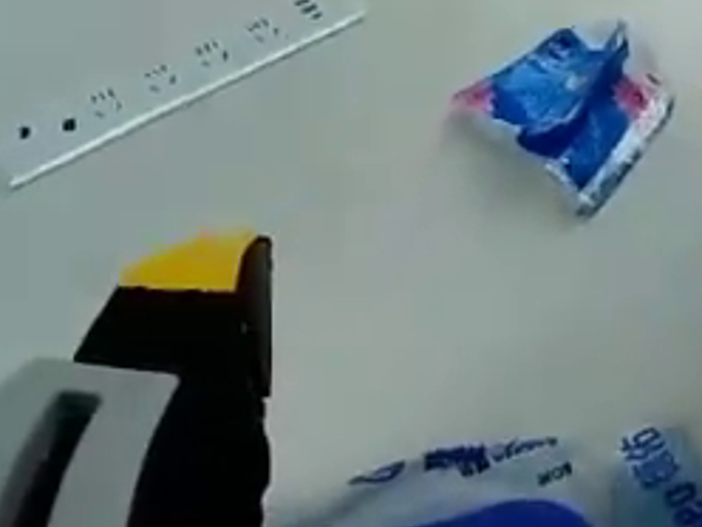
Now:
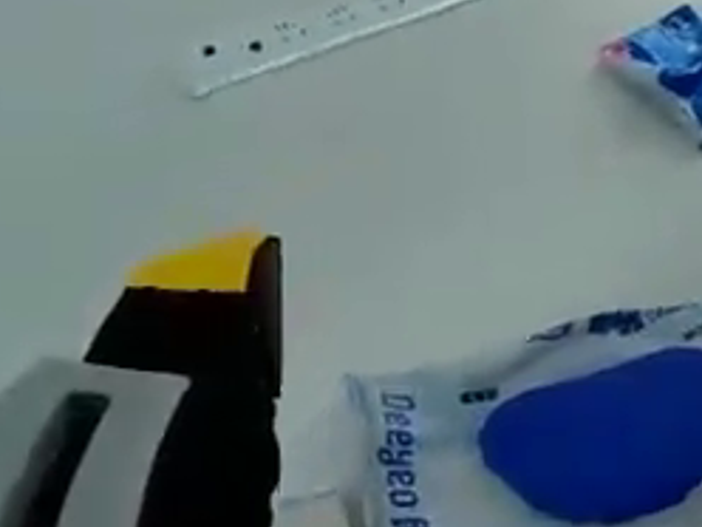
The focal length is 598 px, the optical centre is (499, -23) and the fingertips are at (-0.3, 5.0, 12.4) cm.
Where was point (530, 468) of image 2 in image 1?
out of view
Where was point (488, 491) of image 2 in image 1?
out of view
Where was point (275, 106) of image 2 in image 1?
[95, 191]
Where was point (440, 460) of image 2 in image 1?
out of view
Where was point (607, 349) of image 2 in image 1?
[446, 495]
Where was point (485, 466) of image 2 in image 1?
out of view
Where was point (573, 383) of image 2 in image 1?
out of view
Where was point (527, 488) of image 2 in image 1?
out of view
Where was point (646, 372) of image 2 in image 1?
[494, 523]
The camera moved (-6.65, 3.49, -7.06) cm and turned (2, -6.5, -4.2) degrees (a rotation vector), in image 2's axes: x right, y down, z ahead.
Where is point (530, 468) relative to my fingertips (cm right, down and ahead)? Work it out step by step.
In image 1: out of view, so can't triangulate
Estimated depth ≈ 17.9 cm
Right of the camera ≈ 1.3 cm
Down from the camera ≈ 19.7 cm
Offset = (right, down, depth) - fingertips = (1.3, 19.7, 17.9) - (-0.3, 5.0, 12.4) = (1.6, 14.7, 5.5) cm
Between the fingers? no
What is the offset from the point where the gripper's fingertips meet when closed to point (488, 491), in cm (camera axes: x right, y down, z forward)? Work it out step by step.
In image 1: out of view, so can't triangulate
Estimated depth ≈ 17.3 cm
Right of the camera ≈ -0.5 cm
Down from the camera ≈ 20.6 cm
Offset = (right, down, depth) - fingertips = (-0.5, 20.6, 17.3) - (-0.3, 5.0, 12.4) = (-0.2, 15.6, 4.9) cm
Between the fingers? no
